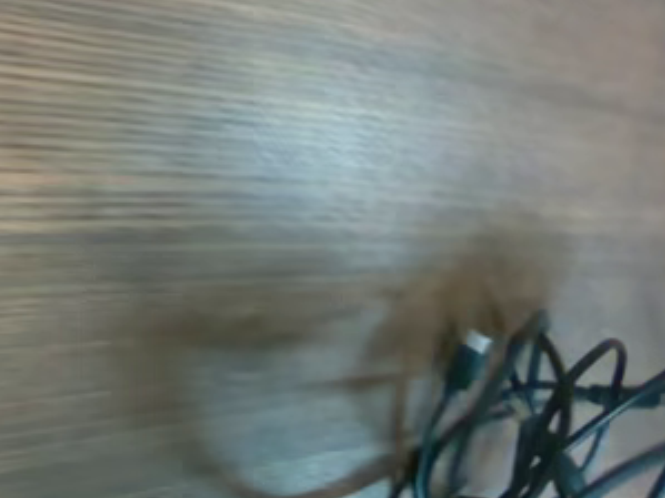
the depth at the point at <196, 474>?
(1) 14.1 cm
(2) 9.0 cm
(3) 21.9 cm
(3)
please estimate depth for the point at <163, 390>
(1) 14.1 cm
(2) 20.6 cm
(2)
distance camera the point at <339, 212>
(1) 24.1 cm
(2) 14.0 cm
(1)
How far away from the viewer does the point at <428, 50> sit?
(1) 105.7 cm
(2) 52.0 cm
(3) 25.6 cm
(3)
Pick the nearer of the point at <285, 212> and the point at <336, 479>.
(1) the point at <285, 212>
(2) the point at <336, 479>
(1)
